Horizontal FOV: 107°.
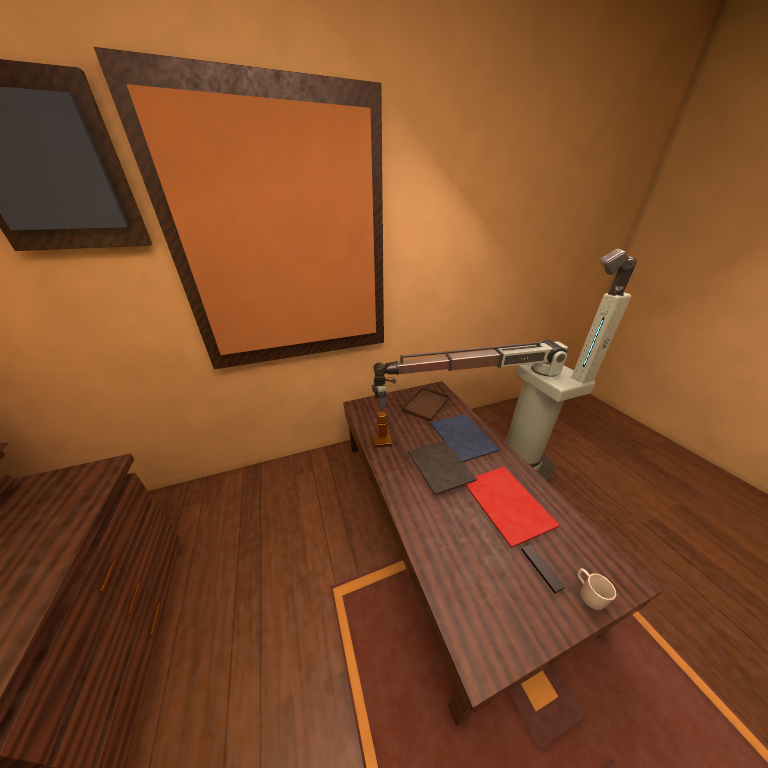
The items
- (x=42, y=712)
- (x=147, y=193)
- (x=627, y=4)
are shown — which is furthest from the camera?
(x=627, y=4)

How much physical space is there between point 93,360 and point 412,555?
1985 millimetres

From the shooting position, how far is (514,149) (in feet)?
5.905

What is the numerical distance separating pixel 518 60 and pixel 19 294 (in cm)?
284.9

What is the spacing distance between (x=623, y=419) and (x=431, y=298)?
228.9 centimetres

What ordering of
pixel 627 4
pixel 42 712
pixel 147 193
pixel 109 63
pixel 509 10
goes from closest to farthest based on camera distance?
pixel 42 712 → pixel 109 63 → pixel 147 193 → pixel 509 10 → pixel 627 4

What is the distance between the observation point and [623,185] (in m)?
2.215

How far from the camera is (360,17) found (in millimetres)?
1286

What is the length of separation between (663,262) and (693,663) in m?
2.645

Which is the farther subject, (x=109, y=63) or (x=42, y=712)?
(x=109, y=63)

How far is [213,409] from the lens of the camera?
1959 millimetres

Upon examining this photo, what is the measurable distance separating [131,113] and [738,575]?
12.266 ft

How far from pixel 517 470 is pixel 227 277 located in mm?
1932

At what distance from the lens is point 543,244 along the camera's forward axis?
222.8 centimetres

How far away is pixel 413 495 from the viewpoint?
4.877ft

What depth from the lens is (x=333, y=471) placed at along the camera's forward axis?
87.99 inches

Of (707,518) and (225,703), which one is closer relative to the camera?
(225,703)

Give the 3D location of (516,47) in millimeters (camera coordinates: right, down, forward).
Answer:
(723, -1835, 1542)

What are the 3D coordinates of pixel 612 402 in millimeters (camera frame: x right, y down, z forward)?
(2352, 190, 2910)

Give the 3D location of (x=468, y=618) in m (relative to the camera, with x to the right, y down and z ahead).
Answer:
(0.311, 0.863, 1.040)

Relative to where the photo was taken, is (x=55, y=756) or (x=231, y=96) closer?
(x=55, y=756)

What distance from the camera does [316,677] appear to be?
49.35 inches

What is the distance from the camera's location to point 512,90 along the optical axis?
163.5cm
